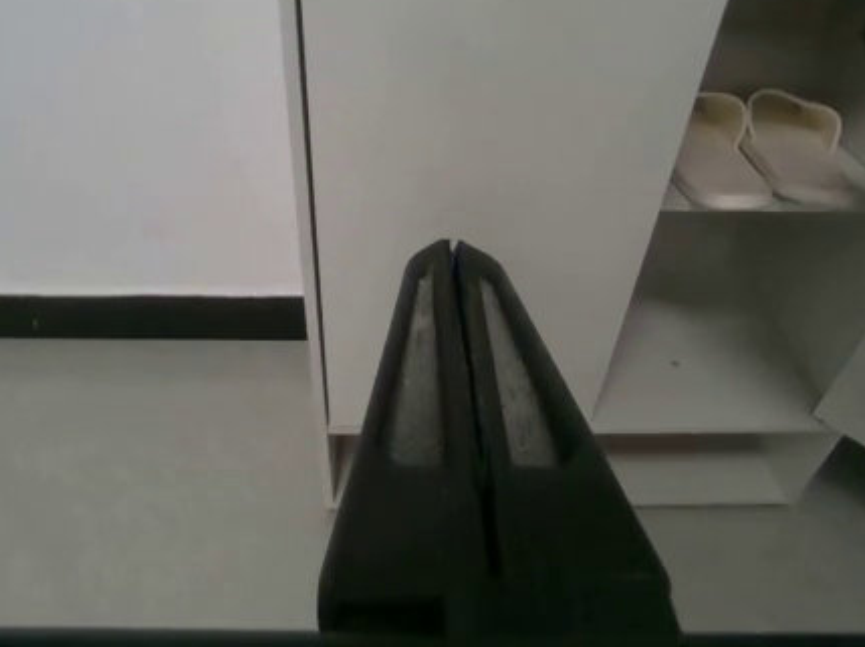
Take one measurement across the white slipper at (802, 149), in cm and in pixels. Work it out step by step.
Actual size ≈ 11.3 cm
Edge pixels: (747, 136), (858, 163)
Apparent size = √((858 − 747)² + (163 − 136)²) = 114 px
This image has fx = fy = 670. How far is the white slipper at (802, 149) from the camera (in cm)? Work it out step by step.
Distance from the camera = focal length × actual size ÷ apparent size = 670 × 11.3 ÷ 114 = 66.4 cm
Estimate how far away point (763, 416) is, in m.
0.685
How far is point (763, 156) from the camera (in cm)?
60.3
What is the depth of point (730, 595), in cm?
70.1
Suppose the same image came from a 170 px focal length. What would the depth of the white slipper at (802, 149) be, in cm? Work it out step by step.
Distance from the camera = focal length × actual size ÷ apparent size = 170 × 11.3 ÷ 114 = 16.9 cm
